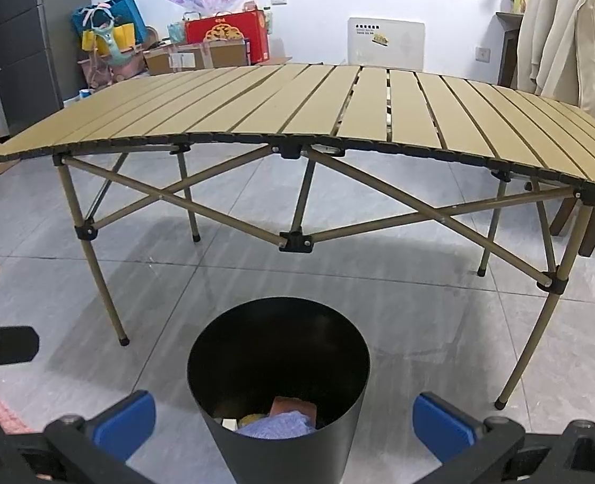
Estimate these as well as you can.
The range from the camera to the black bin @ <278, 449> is 0.38 m.
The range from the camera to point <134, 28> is 2.03 m.
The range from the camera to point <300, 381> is 0.62 m.
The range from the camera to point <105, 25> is 1.86 m.
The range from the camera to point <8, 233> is 1.36 m.
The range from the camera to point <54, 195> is 1.60 m.
